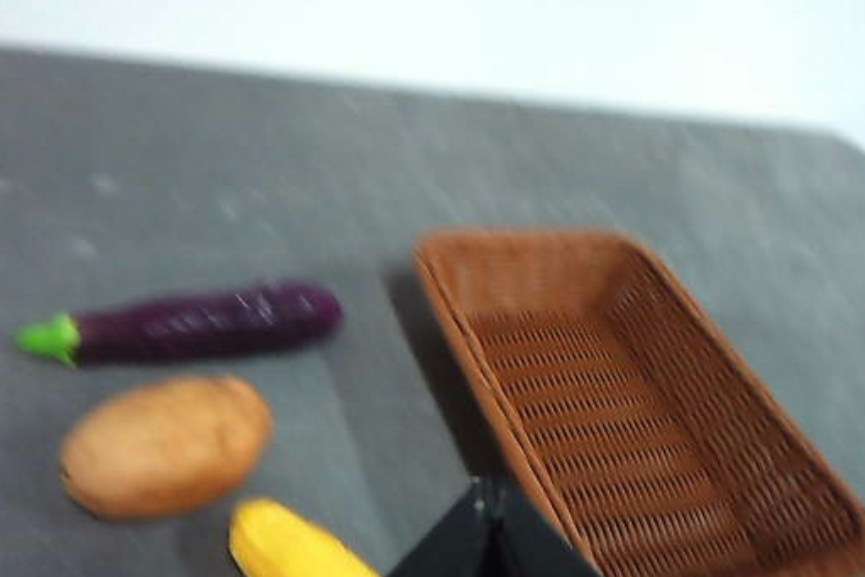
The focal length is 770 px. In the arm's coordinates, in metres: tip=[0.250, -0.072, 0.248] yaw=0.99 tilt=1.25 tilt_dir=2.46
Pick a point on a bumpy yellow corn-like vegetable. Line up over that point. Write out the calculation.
Bumpy yellow corn-like vegetable: pixel (297, 567)
Spot straight below the gripper: below the image
Gap right in the image ≈ -0.029 m
Gap up in the image ≈ 0.113 m
Image right, in the arm's axes = (cos(yaw), sin(yaw)) = (cos(0.99), sin(0.99)) = (0.549, 0.836)
Image up, in the arm's axes = (-sin(yaw), cos(yaw)) = (-0.836, 0.549)
Move = gap right × image right + gap up × image up = -0.029 × (0.549, 0.836) + 0.113 × (-0.836, 0.549) = (-0.110, 0.038) m
Goal = tip + move = (0.250, -0.072) + (-0.110, 0.038) = (0.140, -0.034) m
Distance to move = √((-0.110)² + 0.038²) = 0.116 m
Lined up before moving (within 0.02 m)? 0.116 ≥ 0.02, so no
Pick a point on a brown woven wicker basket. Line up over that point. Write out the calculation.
Brown woven wicker basket: pixel (649, 425)
Spot straight below the gripper: below the image
Gap right in the image ≈ 0.181 m
Gap up in the image ≈ 0.286 m
Image right, in the arm's axes = (cos(yaw), sin(yaw)) = (cos(0.99), sin(0.99)) = (0.549, 0.836)
Image up, in the arm's axes = (-sin(yaw), cos(yaw)) = (-0.836, 0.549)
Move = gap right × image right + gap up × image up = 0.181 × (0.549, 0.836) + 0.286 × (-0.836, 0.549) = (-0.140, 0.308) m
Goal = tip + move = (0.250, -0.072) + (-0.140, 0.308) = (0.110, 0.236) m
Distance to move = √((-0.140)² + 0.308²) = 0.338 m
Lined up before moving (within 0.02 m)? 0.338 ≥ 0.02, so no
